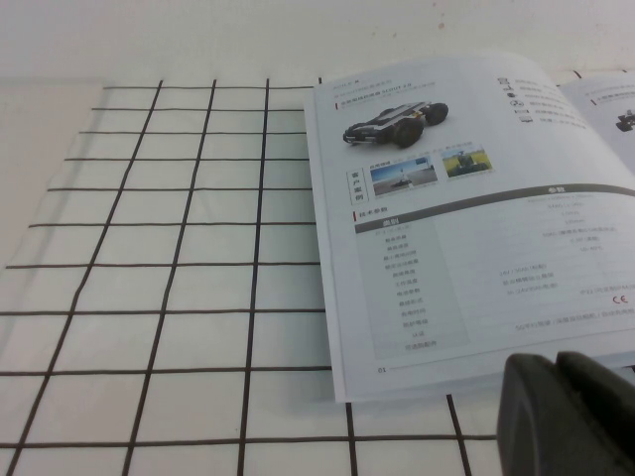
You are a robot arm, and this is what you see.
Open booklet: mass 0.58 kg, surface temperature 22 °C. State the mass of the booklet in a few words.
0.58 kg
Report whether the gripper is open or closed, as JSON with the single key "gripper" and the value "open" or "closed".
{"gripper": "closed"}
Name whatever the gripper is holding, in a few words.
Nothing that can be seen
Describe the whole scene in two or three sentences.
An open printed booklet lies on a white surface marked with a grid of black lines. Its main page shows a dark wheeled vehicle, two small outdoor pictures and a table of text, and part of another page is visible at the right. Dark gripper fingers show in the lower right corner.
Has the book at (456,228) got more than 50 cm of space between it and the camera?
No
